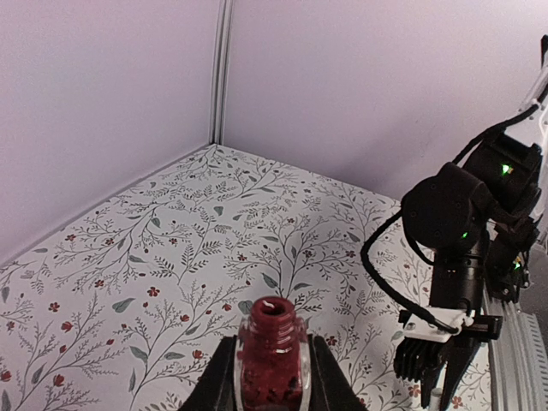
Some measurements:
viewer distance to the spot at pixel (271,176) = 68.2 cm
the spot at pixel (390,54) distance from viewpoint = 56.8 cm
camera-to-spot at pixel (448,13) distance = 46.7 cm
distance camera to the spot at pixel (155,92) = 57.6 cm
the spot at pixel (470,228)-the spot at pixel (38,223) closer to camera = the spot at pixel (470,228)
